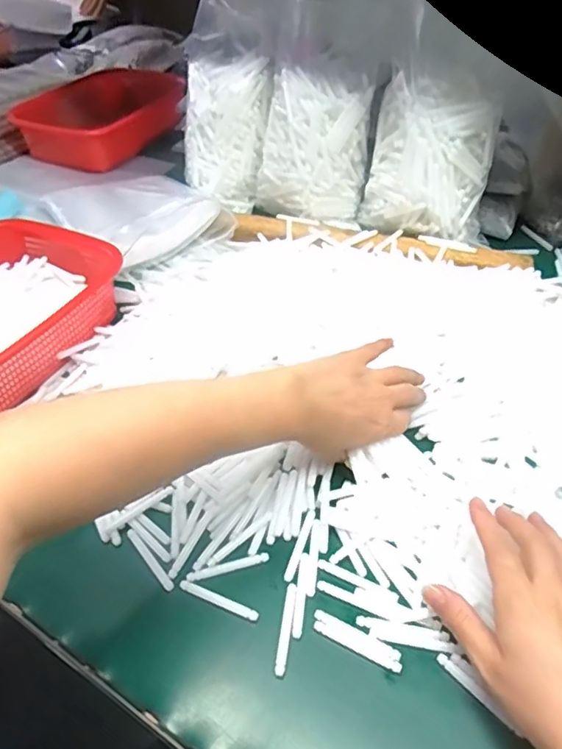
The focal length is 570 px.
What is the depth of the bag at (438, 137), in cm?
64.7
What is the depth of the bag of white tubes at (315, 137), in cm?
69.9
